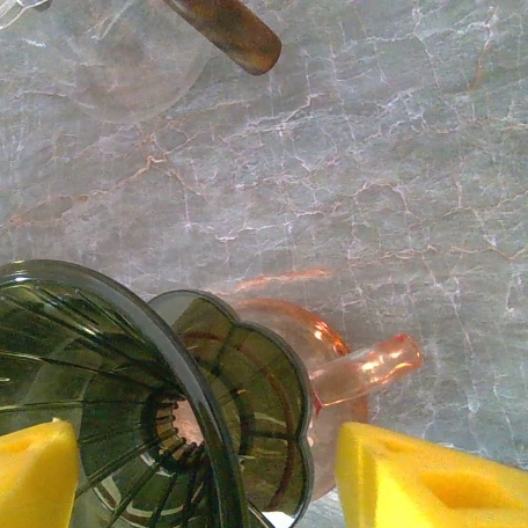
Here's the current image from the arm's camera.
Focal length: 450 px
To face the brown-tipped handle at (225,22) head-on, the arm should shift in its camera frame up.
Lining my fingers up with the brown-tipped handle at (225,22) takes a sideways move of 0.9 cm right.
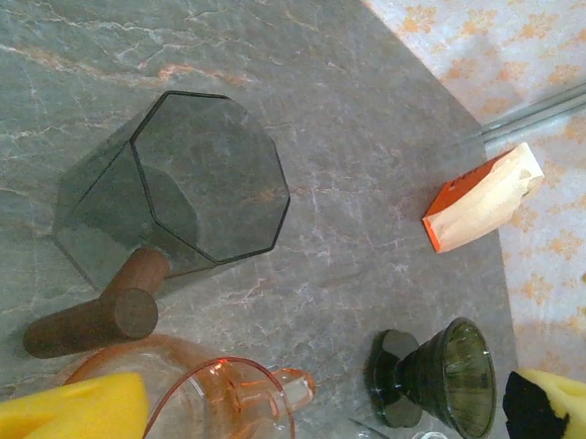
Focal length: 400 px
Lining my fingers up with the wooden handle at (119,318) takes a sideways move of 7.1 cm left.
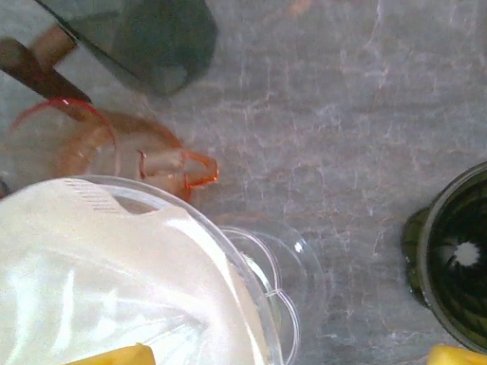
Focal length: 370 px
Lining my fingers up with the brown-tipped handle at (12,57) takes a sideways move of 15.7 cm left.
